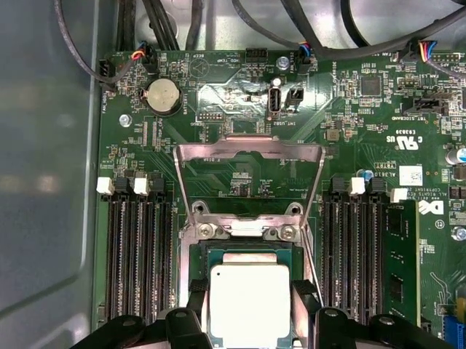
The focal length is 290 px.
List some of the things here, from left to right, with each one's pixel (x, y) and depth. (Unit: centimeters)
1. black cable: [73, 52]; 14.2 cm
2. black memory slot: [113, 215]; 16.8 cm
3. black cable: [119, 42]; 19.0 cm
4. black cable: [129, 17]; 19.3 cm
5. black memory slot: [132, 252]; 16.7 cm
6. black memory slot: [150, 305]; 16.6 cm
7. black cable: [156, 26]; 18.6 cm
8. silver coin cell battery: [162, 96]; 16.8 cm
9. black cable: [170, 34]; 18.7 cm
10. black cable: [192, 37]; 18.9 cm
11. metal CPU socket bracket: [293, 227]; 16.2 cm
12. black cable: [303, 17]; 13.2 cm
13. black memory slot: [327, 266]; 16.2 cm
14. black memory slot: [336, 208]; 16.3 cm
15. black memory slot: [346, 237]; 16.2 cm
16. black cable: [347, 17]; 17.6 cm
17. green motherboard: [386, 218]; 15.5 cm
18. black cable: [440, 68]; 15.2 cm

